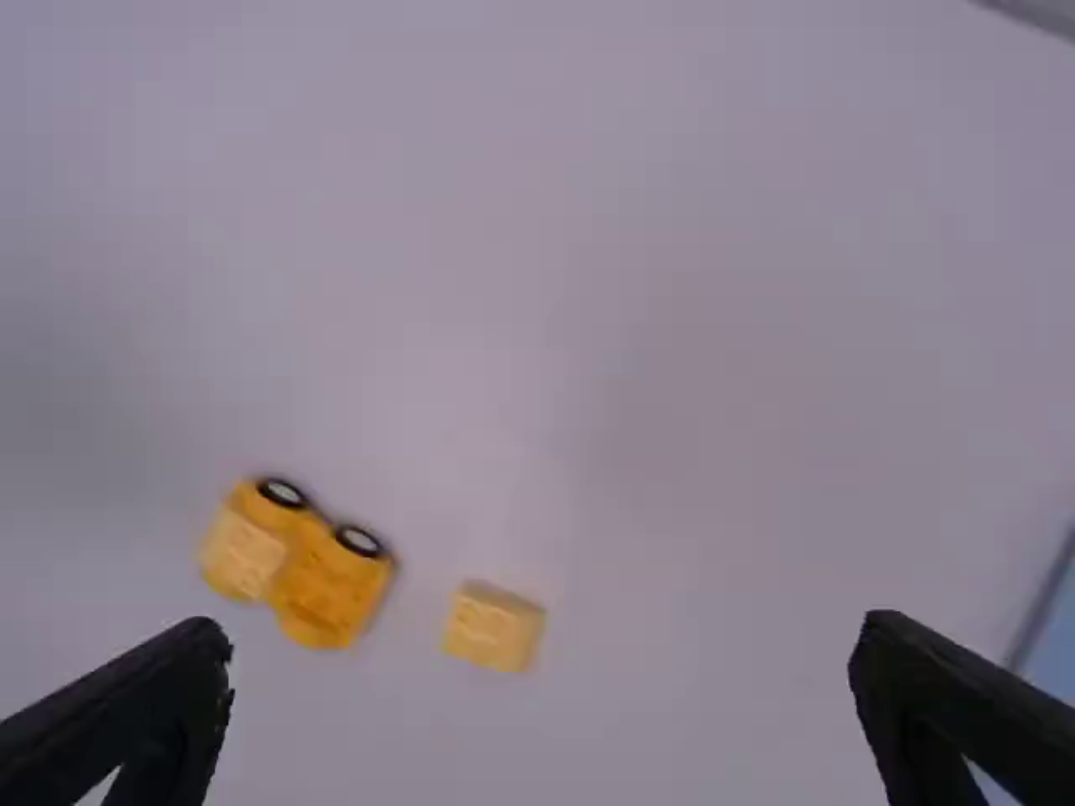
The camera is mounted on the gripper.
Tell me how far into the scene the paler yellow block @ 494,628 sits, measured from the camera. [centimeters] Approximately 33.6 cm
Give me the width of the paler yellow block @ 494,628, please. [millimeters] Approximately 49 mm
